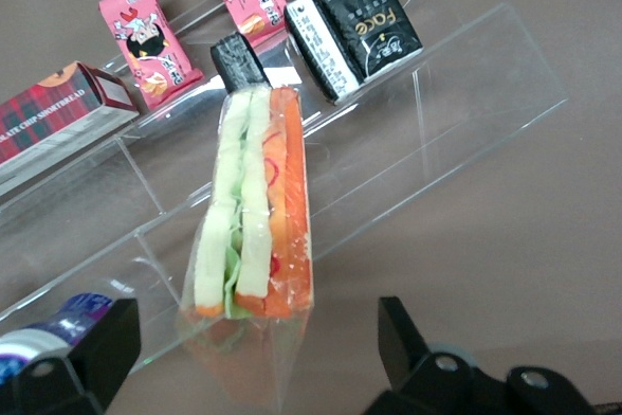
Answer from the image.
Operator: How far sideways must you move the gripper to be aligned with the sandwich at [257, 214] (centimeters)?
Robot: left by 0.5 cm
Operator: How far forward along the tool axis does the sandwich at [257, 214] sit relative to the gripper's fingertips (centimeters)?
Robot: 4.0 cm
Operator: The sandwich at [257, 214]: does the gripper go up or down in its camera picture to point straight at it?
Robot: up
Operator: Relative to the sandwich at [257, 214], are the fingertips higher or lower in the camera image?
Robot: lower
